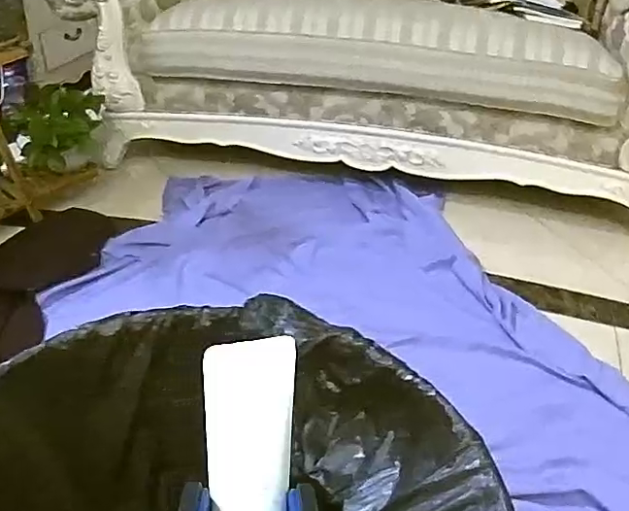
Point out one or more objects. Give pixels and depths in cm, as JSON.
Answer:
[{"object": "flat white wrapper", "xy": [249, 507], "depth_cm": 11.0}, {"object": "open bin", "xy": [55, 449], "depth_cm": 28.0}, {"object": "purple sheet", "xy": [589, 468], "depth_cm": 84.0}]

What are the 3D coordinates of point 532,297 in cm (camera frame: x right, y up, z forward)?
(46.4, -7.7, 121.5)

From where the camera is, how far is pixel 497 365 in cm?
103.2

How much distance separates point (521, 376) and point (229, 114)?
1012 millimetres

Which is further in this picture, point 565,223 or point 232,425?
point 565,223

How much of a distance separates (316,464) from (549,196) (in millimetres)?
1497

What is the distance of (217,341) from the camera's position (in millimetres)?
298

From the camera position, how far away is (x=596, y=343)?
3.607 feet

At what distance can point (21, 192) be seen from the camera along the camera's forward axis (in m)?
1.448

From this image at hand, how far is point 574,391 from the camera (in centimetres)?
98.2

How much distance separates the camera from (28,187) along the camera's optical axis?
1.482m

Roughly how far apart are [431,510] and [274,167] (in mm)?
1509

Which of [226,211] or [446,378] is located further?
[226,211]

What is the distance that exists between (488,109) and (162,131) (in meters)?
0.884

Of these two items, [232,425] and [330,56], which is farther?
[330,56]

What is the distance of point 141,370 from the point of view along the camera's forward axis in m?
0.297

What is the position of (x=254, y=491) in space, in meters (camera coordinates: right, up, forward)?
(-0.012, -0.047, 0.113)

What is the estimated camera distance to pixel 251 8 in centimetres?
146.1
